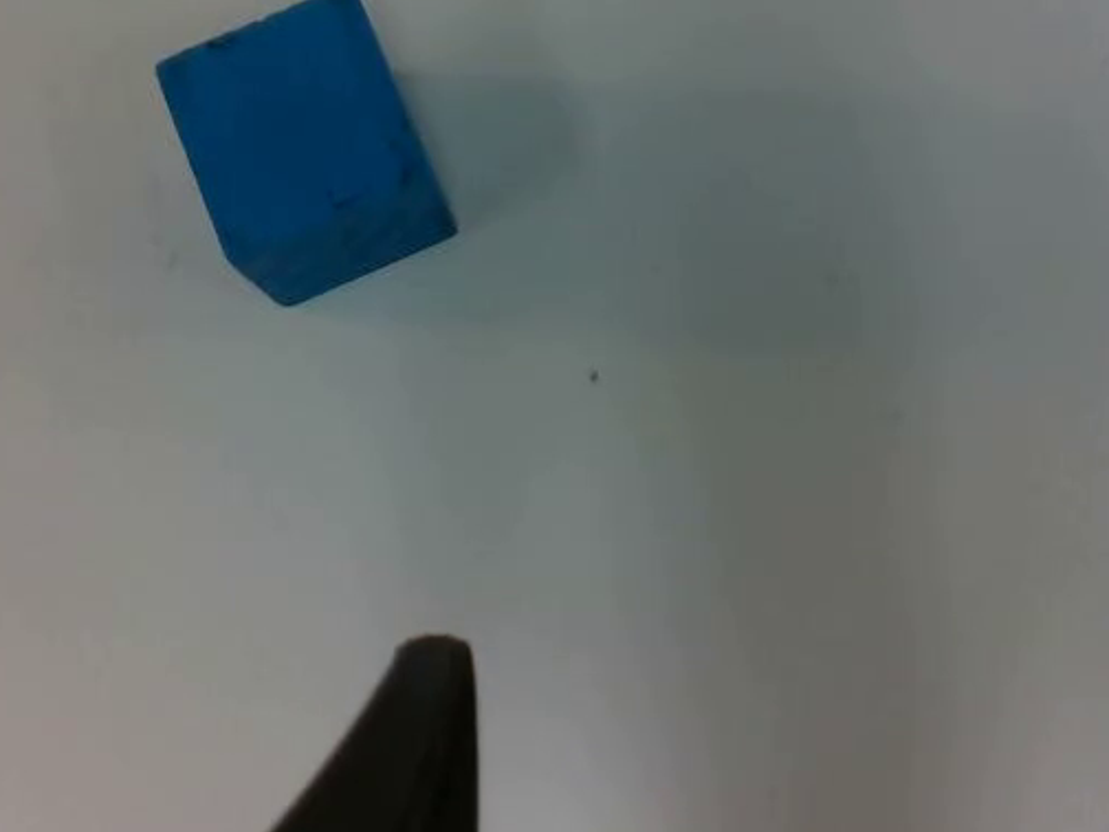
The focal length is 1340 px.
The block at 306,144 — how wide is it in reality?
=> That'd be about 49 mm.
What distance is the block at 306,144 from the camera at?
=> About 295 mm.
